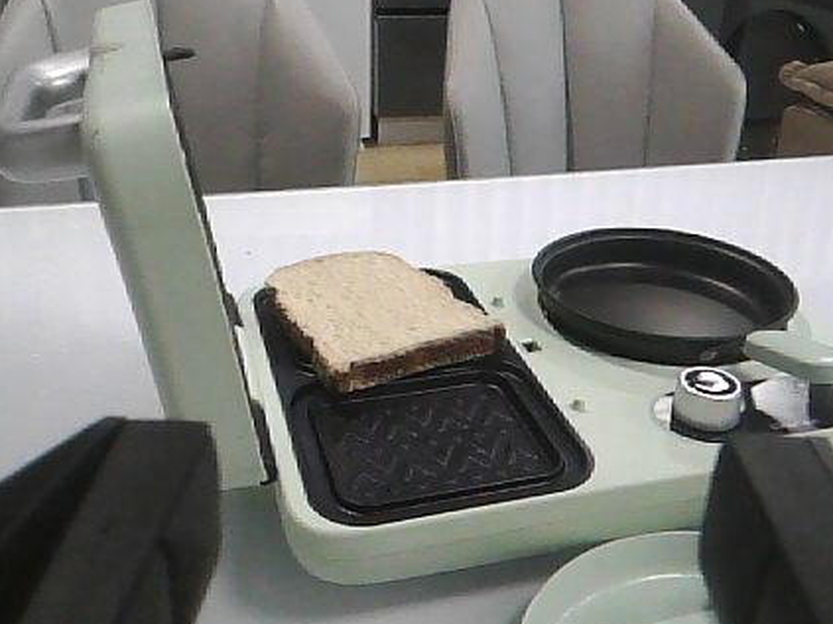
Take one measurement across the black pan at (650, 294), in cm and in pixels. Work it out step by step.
Real size ≈ 16.6 cm
Opposite edges: (538, 296), (796, 296)
Size in pixels = 796 - 538 = 258 px
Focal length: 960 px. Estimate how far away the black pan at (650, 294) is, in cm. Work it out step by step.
Depth = focal length × real size / size in pixels = 960 × 16.6 / 258 = 61.8 cm
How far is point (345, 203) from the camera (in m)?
0.922
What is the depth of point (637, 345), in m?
0.545
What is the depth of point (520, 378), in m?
0.524
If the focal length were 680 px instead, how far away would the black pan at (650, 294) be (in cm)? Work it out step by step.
Depth = focal length × real size / size in pixels = 680 × 16.6 / 258 = 43.8 cm
